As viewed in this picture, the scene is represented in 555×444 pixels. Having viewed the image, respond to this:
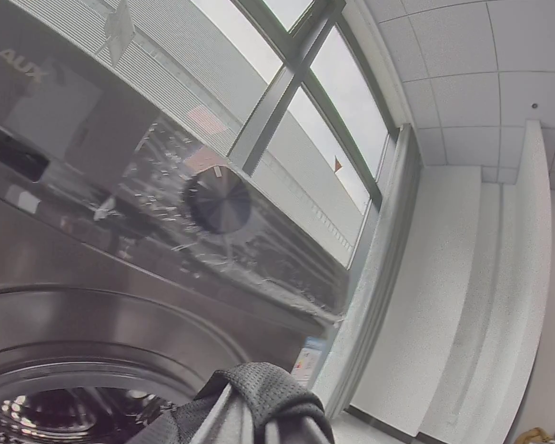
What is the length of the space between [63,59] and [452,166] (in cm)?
310.1

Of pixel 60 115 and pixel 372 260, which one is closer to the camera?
pixel 60 115

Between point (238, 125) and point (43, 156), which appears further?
point (238, 125)

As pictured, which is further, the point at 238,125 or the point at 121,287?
the point at 238,125

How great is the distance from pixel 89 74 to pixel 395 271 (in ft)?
8.006

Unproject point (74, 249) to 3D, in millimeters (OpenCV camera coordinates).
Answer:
(-138, 17, 135)

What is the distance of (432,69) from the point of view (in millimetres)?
1597

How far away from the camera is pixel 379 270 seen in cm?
186.0

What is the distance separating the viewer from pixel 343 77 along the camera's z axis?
1687 mm

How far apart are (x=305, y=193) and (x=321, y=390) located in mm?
1445

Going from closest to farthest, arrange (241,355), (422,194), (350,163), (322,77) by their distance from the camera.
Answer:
1. (241,355)
2. (322,77)
3. (350,163)
4. (422,194)

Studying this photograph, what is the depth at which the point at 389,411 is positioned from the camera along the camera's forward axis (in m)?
1.718

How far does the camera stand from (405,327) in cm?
199.9

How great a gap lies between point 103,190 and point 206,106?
1063 mm

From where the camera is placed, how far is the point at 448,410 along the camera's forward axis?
1557 millimetres

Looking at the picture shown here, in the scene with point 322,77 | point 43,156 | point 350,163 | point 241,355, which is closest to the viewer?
point 43,156

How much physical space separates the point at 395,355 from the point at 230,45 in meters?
2.589

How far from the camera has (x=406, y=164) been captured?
216.6 centimetres

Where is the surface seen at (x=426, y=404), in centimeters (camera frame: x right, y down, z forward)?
(129.7, 149.0, 158.2)

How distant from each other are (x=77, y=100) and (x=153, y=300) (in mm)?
163

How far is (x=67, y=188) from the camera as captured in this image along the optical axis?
12.8 cm

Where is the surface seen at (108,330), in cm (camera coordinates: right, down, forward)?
(-13.5, 8.7, 16.0)

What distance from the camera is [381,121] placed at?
2.212 metres
